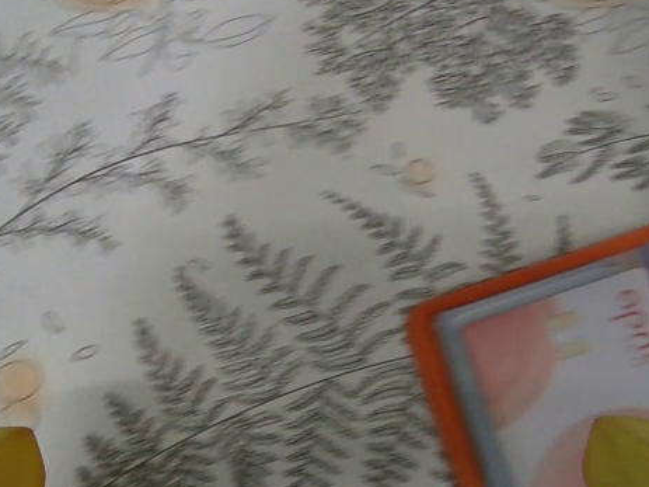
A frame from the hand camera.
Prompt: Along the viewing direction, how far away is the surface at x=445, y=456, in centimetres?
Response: In this image, the depth of the surface at x=445, y=456 is roughly 14.9 cm.

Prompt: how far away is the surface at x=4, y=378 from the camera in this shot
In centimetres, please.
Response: From the viewpoint of this photo, the surface at x=4, y=378 is 14.3 cm away.

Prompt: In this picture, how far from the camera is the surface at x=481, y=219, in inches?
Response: Relative to the camera, the surface at x=481, y=219 sits at a depth of 6.3 in.

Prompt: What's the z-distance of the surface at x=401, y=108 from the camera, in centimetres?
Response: From the viewpoint of this photo, the surface at x=401, y=108 is 16.2 cm away.

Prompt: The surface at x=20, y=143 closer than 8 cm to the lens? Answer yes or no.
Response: no

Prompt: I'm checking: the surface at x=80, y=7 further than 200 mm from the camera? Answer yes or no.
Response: no

